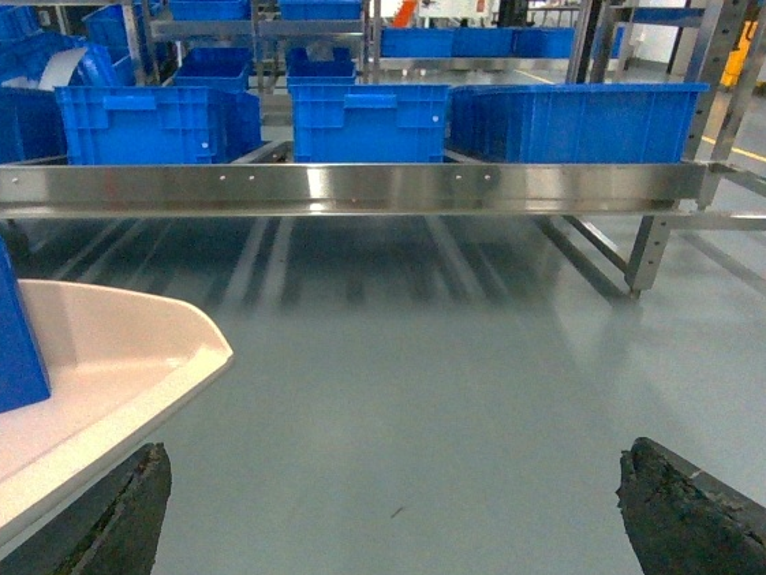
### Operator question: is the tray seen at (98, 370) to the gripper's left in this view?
yes

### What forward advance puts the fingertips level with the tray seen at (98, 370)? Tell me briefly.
Looks like 16.3 cm.

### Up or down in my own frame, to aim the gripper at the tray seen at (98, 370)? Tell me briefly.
The gripper should go down.

